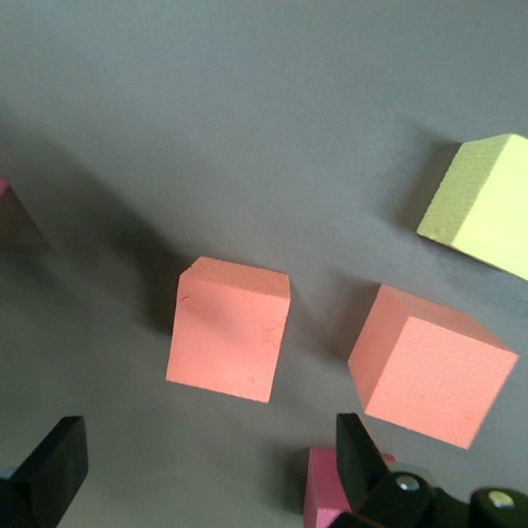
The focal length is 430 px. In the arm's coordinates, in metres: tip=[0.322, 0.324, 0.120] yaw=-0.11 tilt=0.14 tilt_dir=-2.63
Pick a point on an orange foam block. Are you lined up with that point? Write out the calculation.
Orange foam block: at (231, 305)
Spot straight below the gripper: (232, 354)
Error right in the image ≈ 0.000 m
Error up in the image ≈ 0.028 m
Image right, in the arm's axes = (cos(yaw), sin(yaw)) = (cos(-0.11), sin(-0.11)) = (0.994, -0.110)
Image up, in the arm's axes = (-sin(yaw), cos(yaw)) = (0.110, 0.994)
Move = error right × image right + error up × image up = 0.000 × (0.994, -0.110) + 0.028 × (0.110, 0.994) = (0.003, 0.028) m
New position = tip + move = (0.322, 0.324) + (0.003, 0.028) = (0.325, 0.352) m
Length of the move = √(0.003² + 0.028²) = 0.028 m
Lined up (within 0.02 m)? 0.028 ≥ 0.02, so no
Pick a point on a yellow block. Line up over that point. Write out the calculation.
Yellow block: at (509, 206)
Spot straight below the gripper: (232, 354)
Error right in the image ≈ 0.133 m
Error up in the image ≈ 0.078 m
Image right, in the arm's axes = (cos(yaw), sin(yaw)) = (cos(-0.11), sin(-0.11)) = (0.994, -0.110)
Image up, in the arm's axes = (-sin(yaw), cos(yaw)) = (0.110, 0.994)
Move = error right × image right + error up × image up = 0.133 × (0.994, -0.110) + 0.078 × (0.110, 0.994) = (0.141, 0.063) m
New position = tip + move = (0.322, 0.324) + (0.141, 0.063) = (0.463, 0.387) m
Length of the move = √(0.141² + 0.063²) = 0.154 m
Lined up before moving (within 0.02 m)? 0.154 ≥ 0.02, so no
